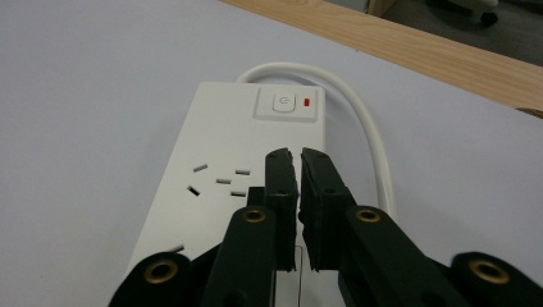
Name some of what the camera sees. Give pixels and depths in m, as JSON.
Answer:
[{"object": "little red light", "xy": [307, 100], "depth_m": 0.173}, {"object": "power button", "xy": [282, 101], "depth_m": 0.172}]

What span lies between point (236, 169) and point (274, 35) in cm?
16.8

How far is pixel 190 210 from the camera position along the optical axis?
0.447 ft

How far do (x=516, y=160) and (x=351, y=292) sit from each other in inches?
6.79

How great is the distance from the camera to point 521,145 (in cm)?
17.8

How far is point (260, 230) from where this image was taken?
0.212 feet

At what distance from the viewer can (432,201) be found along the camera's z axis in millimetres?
159

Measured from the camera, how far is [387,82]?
217 millimetres

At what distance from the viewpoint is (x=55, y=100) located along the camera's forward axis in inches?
8.91

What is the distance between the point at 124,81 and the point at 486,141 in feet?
0.906

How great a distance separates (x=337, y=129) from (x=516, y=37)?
1.576 m

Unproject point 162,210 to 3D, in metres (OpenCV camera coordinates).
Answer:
(-0.054, 0.028, 0.137)

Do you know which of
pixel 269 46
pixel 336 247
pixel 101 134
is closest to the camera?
pixel 336 247

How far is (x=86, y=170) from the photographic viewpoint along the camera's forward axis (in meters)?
0.184

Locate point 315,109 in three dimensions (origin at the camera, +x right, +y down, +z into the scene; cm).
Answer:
(2.7, -2.6, 16.8)

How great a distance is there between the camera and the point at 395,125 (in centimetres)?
19.2

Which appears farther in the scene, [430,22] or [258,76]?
[430,22]

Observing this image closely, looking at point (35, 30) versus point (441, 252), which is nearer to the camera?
point (441, 252)
